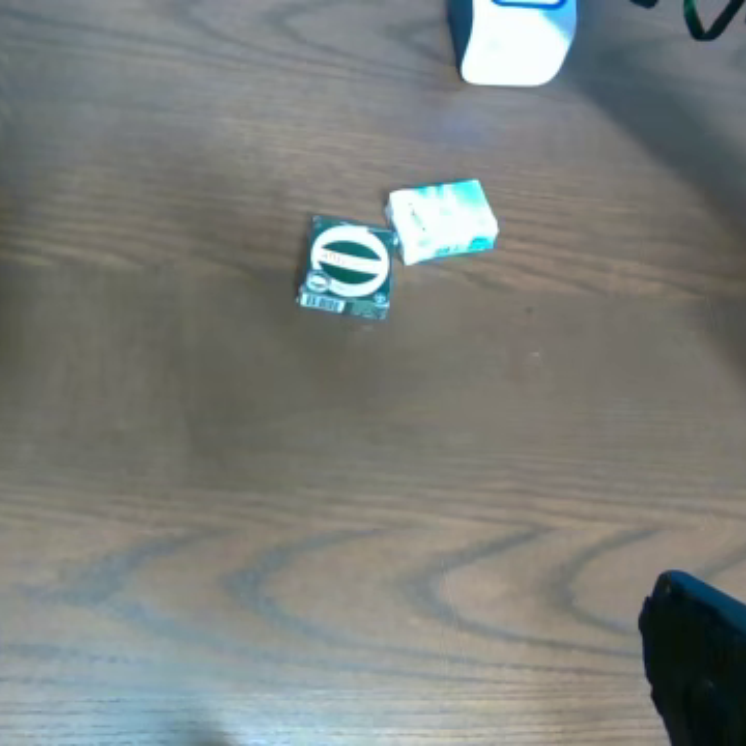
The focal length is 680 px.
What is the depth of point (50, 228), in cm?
48.2
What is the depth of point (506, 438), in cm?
47.5
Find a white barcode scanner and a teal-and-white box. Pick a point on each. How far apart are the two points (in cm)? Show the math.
White barcode scanner: at (510, 32), depth ≈ 53.7 cm
Teal-and-white box: at (442, 218), depth ≈ 49.3 cm
Gap in the image plane ≈ 17.3 cm
Depth gap = 53.7 - 49.3 = 4.4 cm
Distance = √(gap in the image plane² + depth gap²) = √(17.3² + 4.4²) = 17.9 cm
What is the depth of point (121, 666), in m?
0.395
